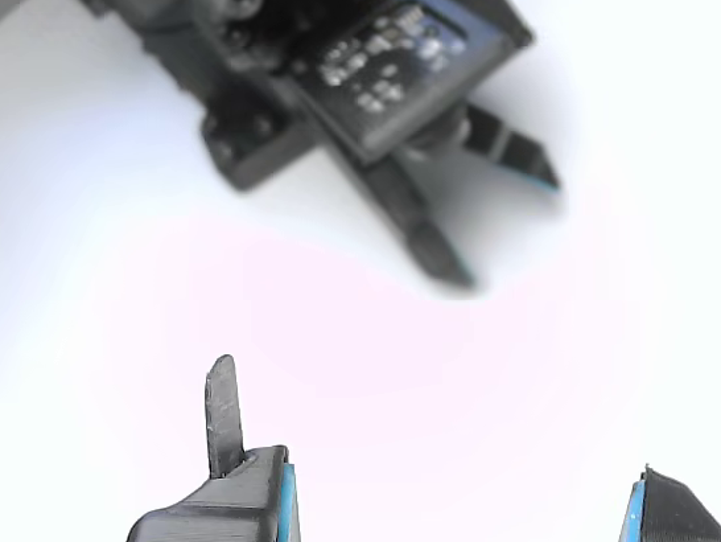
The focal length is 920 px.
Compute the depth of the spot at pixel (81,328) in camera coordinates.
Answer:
Roughly 54.5 cm.
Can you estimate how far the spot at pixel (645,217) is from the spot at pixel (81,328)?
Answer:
Roughly 34.0 cm.
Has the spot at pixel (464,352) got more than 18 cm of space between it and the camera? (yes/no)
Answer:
Yes.
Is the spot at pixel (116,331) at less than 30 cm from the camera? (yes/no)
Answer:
No.
